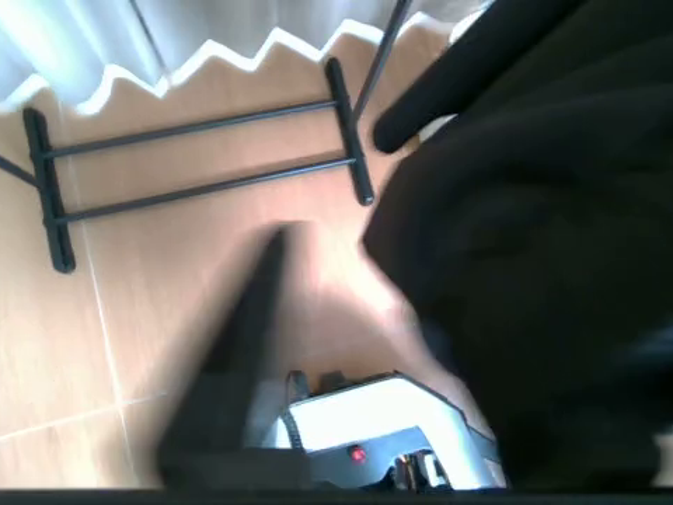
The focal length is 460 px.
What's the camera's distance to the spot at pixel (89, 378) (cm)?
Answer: 103.6 cm.
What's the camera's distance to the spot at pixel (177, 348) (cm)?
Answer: 107.5 cm.
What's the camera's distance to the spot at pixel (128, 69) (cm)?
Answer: 110.4 cm.
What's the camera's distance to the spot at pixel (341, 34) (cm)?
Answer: 125.6 cm.
